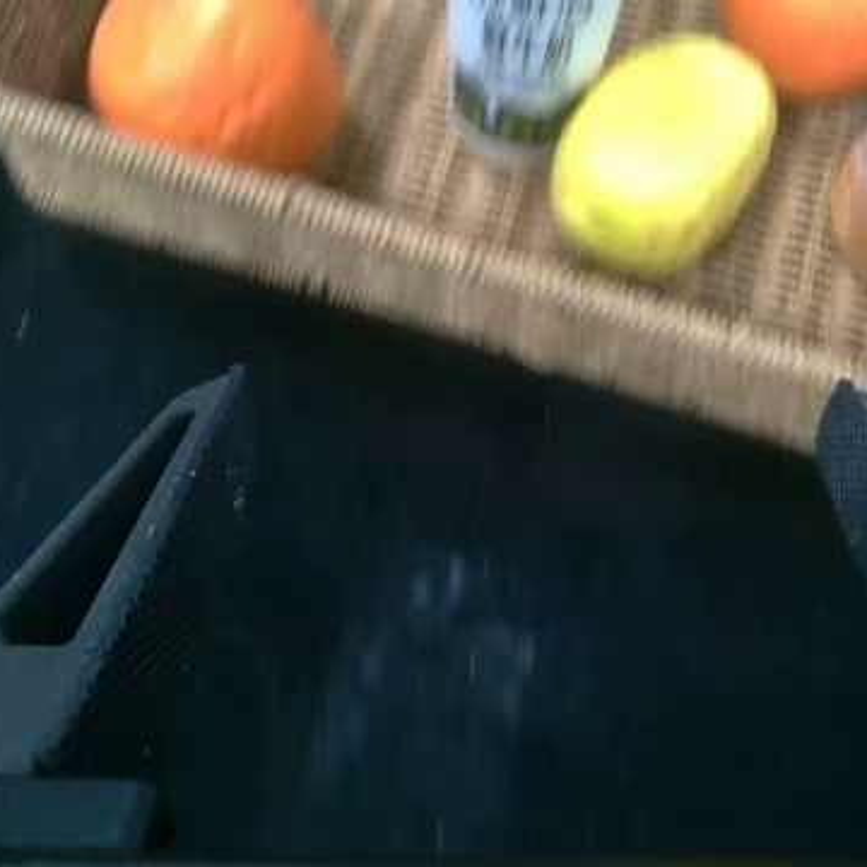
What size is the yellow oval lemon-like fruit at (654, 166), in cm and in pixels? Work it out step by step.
True size ≈ 7.6 cm
Edge pixels: (593, 259), (733, 48)
Size in the image = √((733 − 593)² + (259 − 48)²) = 253 px
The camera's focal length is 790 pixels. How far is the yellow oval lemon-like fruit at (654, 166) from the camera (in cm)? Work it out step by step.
Depth = focal length × true size / size in the image = 790 × 7.6 / 253 = 23.7 cm
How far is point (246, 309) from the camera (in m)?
0.286
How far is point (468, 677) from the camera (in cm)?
26.0
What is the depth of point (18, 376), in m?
0.279
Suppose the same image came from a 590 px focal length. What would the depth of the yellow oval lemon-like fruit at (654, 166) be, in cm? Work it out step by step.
Depth = focal length × true size / size in the image = 590 × 7.6 / 253 = 17.7 cm
